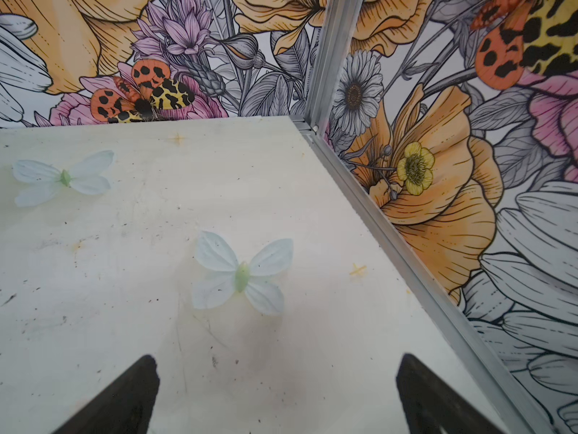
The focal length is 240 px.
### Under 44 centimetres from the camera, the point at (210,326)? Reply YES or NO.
YES.

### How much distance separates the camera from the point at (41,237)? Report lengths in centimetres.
23 centimetres.

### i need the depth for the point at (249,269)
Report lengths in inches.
10 inches.

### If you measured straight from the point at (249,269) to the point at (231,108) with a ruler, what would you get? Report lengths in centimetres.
33 centimetres.

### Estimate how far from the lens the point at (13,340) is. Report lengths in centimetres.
17 centimetres.

